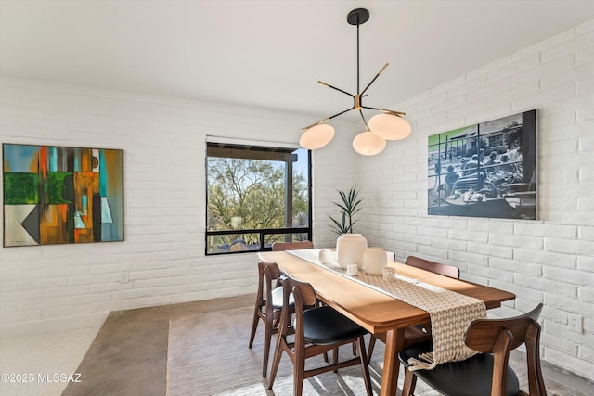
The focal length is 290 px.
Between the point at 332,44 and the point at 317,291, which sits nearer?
the point at 317,291

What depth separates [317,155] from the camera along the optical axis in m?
4.11

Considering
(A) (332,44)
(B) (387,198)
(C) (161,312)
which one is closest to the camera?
(A) (332,44)

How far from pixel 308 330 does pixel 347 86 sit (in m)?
2.39

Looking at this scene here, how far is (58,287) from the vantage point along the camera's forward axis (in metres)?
2.91

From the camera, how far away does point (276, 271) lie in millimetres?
1917

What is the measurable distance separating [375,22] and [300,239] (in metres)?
2.81

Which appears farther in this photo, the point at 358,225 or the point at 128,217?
the point at 358,225

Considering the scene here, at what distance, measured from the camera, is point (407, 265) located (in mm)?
2186

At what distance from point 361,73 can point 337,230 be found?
2.24 m

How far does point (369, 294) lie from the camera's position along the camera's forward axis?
149 cm

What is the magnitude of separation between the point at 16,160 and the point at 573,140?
473cm

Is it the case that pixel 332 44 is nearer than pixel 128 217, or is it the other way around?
pixel 332 44

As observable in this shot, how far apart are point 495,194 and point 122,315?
3.79m

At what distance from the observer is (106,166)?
3.07 m

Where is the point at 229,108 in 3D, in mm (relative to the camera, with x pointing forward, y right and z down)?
(3619, -850, -1137)

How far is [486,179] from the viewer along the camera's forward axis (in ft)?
8.22

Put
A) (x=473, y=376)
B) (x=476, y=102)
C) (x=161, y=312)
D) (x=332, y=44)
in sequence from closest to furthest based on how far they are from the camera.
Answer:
(x=473, y=376) → (x=332, y=44) → (x=476, y=102) → (x=161, y=312)

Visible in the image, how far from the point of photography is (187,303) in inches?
133

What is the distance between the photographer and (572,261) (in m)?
2.02

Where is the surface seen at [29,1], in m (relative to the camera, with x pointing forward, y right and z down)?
(1.73, -1.61, -1.19)

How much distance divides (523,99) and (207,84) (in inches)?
113

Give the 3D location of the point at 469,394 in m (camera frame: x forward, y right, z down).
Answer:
(1.13, 0.68, 0.77)
